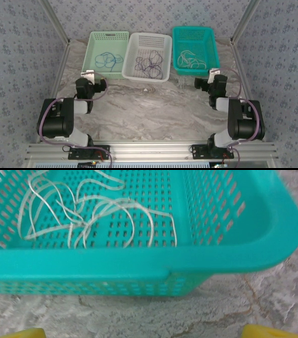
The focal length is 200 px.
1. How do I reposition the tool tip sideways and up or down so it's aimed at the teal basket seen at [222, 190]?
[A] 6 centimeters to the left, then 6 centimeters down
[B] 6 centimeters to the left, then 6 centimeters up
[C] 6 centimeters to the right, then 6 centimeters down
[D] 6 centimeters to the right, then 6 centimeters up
D
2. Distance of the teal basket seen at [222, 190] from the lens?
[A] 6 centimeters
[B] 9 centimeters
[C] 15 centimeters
C
